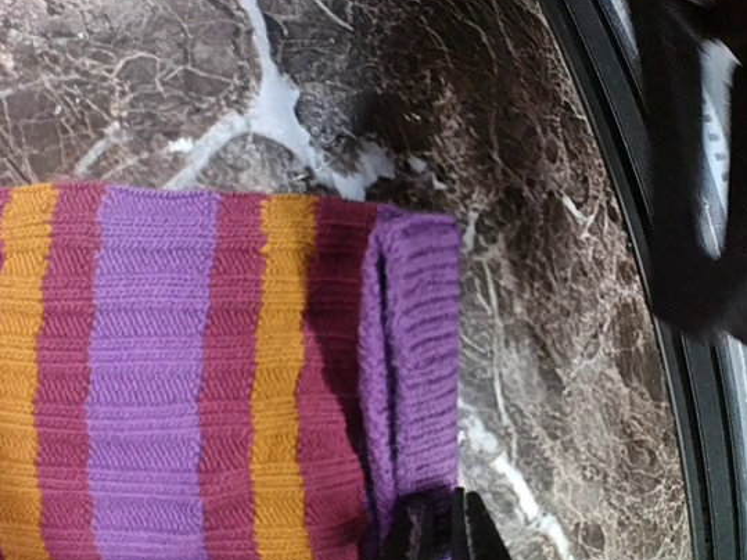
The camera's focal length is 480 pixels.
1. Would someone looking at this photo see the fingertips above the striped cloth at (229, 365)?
no
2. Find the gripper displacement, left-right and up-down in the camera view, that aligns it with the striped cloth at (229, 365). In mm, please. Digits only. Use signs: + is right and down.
(-38, -38)
